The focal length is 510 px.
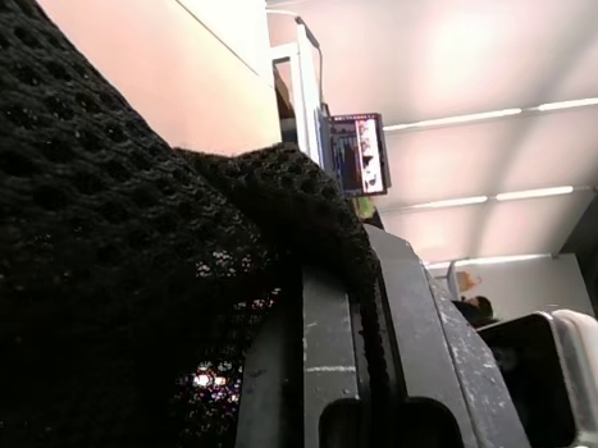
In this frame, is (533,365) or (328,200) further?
(533,365)

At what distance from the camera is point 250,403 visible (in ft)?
0.201

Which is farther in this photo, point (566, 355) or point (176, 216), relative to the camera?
point (566, 355)

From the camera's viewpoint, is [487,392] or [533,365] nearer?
[487,392]

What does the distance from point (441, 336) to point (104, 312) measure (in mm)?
44

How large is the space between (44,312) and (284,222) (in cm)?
3.5

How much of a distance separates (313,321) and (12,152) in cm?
4.3

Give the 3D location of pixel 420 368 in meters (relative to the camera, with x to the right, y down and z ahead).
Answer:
(0.015, 0.018, 0.063)

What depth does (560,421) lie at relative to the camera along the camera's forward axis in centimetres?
14.3

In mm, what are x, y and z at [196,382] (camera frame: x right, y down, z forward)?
(-16, 25, 80)

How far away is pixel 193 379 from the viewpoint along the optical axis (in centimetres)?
8.0

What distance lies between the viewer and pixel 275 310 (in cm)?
7.4

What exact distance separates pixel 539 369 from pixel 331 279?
10.8cm

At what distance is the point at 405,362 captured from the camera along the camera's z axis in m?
0.063

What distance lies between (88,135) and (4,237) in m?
0.018

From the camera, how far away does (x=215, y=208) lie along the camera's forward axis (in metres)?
0.076

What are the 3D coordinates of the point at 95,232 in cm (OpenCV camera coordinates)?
(-2.6, 0.1, 6.4)

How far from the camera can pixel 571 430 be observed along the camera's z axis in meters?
0.139

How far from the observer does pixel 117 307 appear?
66 millimetres

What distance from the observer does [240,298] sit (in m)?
0.077
